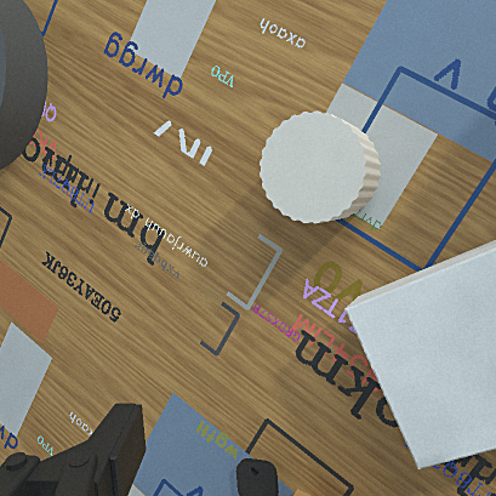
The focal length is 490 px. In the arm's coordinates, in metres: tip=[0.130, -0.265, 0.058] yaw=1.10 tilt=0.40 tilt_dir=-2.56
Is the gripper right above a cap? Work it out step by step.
Cap: at (319, 167)
Spot straight below the gripper: (366, 360)
Offset right in the picture ≈ -0.011 m
Offset up in the picture ≈ 0.077 m
Picture right, in the arm's axes = (cos(yaw), sin(yaw)) = (cos(1.10), sin(1.10)) = (0.454, 0.891)
Picture up, in the arm's axes = (-sin(yaw), cos(yaw)) = (-0.891, 0.454)
Move = offset right × picture right + offset up × picture up = -0.011 × (0.454, 0.891) + 0.077 × (-0.891, 0.454) = (-0.074, 0.025) m
New position = tip + move = (0.130, -0.265) + (-0.074, 0.025) = (0.056, -0.240) m
Distance to move = √((-0.074)² + 0.025²) = 0.078 m
Lined up (within 0.02 m)? 0.078 ≥ 0.02, so no
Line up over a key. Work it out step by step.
Key: at (258, 492)
Spot straight below the gripper: (366, 360)
Offset right in the picture ≈ -0.046 m
Offset up in the picture ≈ -0.065 m
Picture right, in the arm's axes = (cos(yaw), sin(yaw)) = (cos(1.10), sin(1.10)) = (0.454, 0.891)
Picture up, in the arm's axes = (-sin(yaw), cos(yaw)) = (-0.891, 0.454)
Move = offset right × picture right + offset up × picture up = -0.046 × (0.454, 0.891) + (-0.065) × (-0.891, 0.454) = (0.037, -0.070) m
New position = tip + move = (0.130, -0.265) + (0.037, -0.070) = (0.167, -0.335) m
Distance to move = √(0.037² + (-0.070)²) = 0.079 m
Already lined up (within 0.02 m)? 0.079 ≥ 0.02, so no
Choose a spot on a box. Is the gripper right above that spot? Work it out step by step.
Box: at (490, 347)
Spot straight below the gripper: (366, 360)
Offset right in the picture ≈ 0.045 m
Offset up in the picture ≈ 0.019 m
Picture right, in the arm's axes = (cos(yaw), sin(yaw)) = (cos(1.10), sin(1.10)) = (0.454, 0.891)
Picture up, in the arm's axes = (-sin(yaw), cos(yaw)) = (-0.891, 0.454)
Move = offset right × picture right + offset up × picture up = 0.045 × (0.454, 0.891) + 0.019 × (-0.891, 0.454) = (0.004, 0.049) m
New position = tip + move = (0.130, -0.265) + (0.004, 0.049) = (0.134, -0.216) m
Distance to move = √(0.004² + 0.049²) = 0.049 m
Lined up (within 0.02 m)? 0.049 ≥ 0.02, so no
